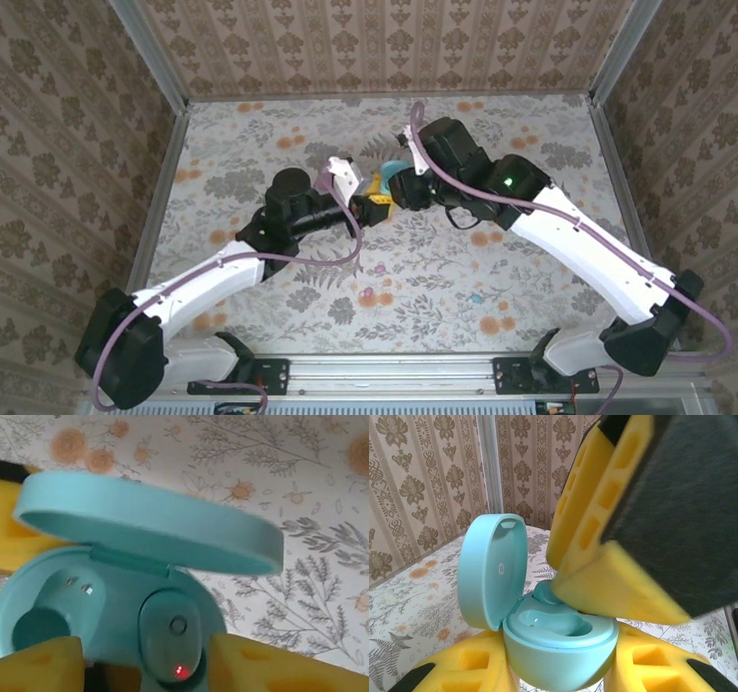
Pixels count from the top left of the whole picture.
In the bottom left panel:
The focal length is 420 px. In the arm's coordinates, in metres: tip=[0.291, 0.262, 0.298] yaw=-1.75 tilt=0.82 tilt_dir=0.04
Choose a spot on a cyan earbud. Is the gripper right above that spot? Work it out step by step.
Cyan earbud: pixel (172, 637)
Going straight down, the gripper lands at: (151, 654)
Gap right in the picture ≈ 0.004 m
Gap up in the picture ≈ 0.004 m
Picture right, in the arm's axes = (cos(yaw), sin(yaw)) = (cos(-1.75), sin(-1.75)) = (-0.178, -0.984)
Picture up, in the arm's axes = (-sin(yaw), cos(yaw)) = (0.984, -0.178)
Move = gap right * picture right + gap up * picture up = 0.004 * (-0.178, -0.984) + 0.004 * (0.984, -0.178) = (0.003, -0.005) m
Goal = tip + move = (0.291, 0.262) + (0.003, -0.005) = (0.294, 0.257) m
Length of the move = sqrt(0.003^2 + (-0.005)^2) = 0.006 m
Lined up (within 0.02 m)? 0.006 < 0.02, so yes
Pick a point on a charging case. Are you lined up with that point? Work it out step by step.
Charging case: pixel (17, 612)
Going straight down, the gripper lands at: (151, 654)
Gap right in the picture ≈ -0.029 m
Gap up in the picture ≈ 0.010 m
Picture right, in the arm's axes = (cos(yaw), sin(yaw)) = (cos(-1.75), sin(-1.75)) = (-0.178, -0.984)
Picture up, in the arm's axes = (-sin(yaw), cos(yaw)) = (0.984, -0.178)
Move = gap right * picture right + gap up * picture up = -0.029 * (-0.178, -0.984) + 0.010 * (0.984, -0.178) = (0.015, 0.027) m
Goal = tip + move = (0.291, 0.262) + (0.015, 0.027) = (0.306, 0.289) m
Length of the move = sqrt(0.015^2 + 0.027^2) = 0.031 m
Lined up (within 0.02 m)? 0.031 >= 0.02, so no
